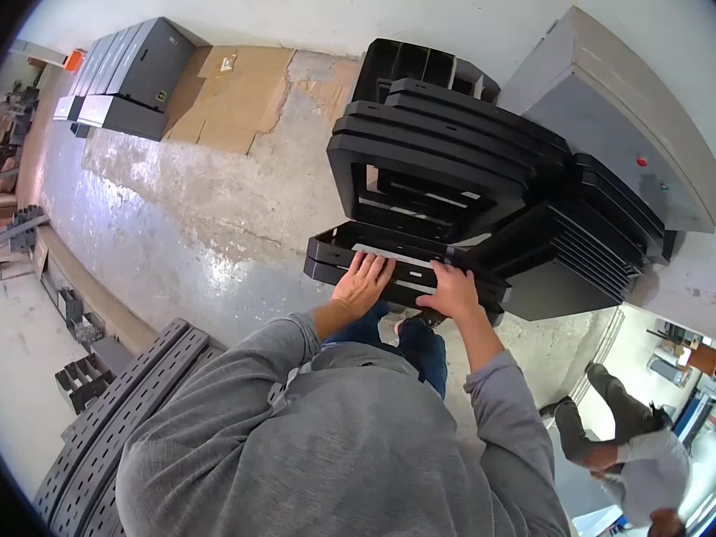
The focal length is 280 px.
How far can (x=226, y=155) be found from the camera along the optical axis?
1.272 m

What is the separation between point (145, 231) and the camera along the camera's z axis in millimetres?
1359

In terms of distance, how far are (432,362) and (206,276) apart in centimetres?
123.6

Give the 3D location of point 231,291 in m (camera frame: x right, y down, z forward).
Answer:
(-0.678, 0.123, 1.368)

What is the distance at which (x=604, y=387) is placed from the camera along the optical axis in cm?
112.8

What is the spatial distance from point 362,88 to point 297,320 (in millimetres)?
735

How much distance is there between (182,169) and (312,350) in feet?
4.780

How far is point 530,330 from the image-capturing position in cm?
128.5

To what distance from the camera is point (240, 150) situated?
1.258 m

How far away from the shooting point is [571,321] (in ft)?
4.113

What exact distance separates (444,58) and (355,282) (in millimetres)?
907

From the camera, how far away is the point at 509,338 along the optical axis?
1.284m

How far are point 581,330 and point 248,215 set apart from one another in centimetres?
199.1

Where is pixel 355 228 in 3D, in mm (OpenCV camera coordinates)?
(-14, -180, 1247)

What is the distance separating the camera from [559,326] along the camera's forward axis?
125.9cm

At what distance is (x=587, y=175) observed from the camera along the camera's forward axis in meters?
0.517

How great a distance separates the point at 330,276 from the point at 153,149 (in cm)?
165.8

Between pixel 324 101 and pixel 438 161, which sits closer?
pixel 438 161

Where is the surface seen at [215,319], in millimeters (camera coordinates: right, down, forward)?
(-800, 289, 1380)
